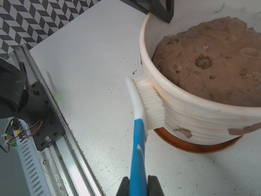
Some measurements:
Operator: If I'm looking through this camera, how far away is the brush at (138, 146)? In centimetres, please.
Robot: 8.4 centimetres
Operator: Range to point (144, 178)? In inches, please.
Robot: 2.7 inches
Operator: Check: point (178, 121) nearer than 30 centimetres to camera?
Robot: Yes
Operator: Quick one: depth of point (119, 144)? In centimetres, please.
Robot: 27.5 centimetres
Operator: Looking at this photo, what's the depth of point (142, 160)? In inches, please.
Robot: 3.0 inches
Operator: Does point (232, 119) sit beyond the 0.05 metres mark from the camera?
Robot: Yes
